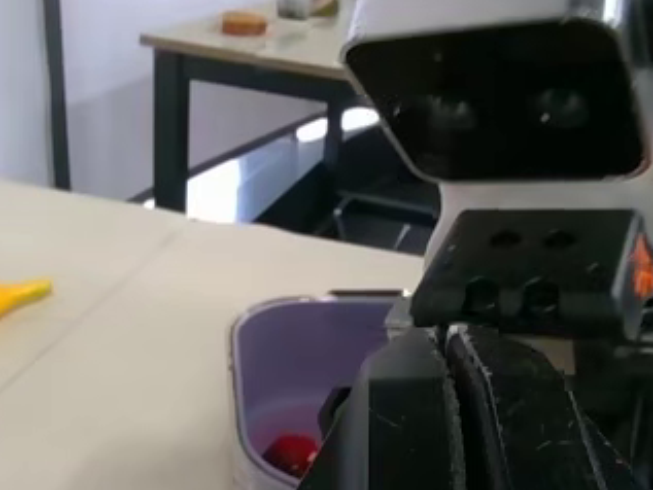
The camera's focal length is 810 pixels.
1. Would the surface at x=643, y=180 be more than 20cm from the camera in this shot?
No.
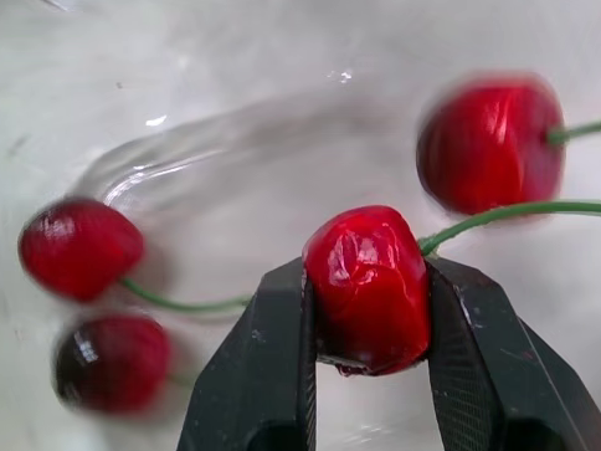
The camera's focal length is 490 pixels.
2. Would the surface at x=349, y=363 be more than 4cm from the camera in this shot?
Yes.
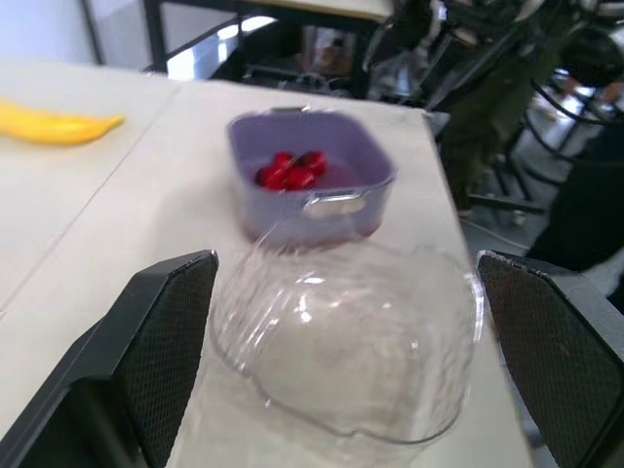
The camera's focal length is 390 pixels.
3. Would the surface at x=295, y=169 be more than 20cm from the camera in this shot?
Yes.
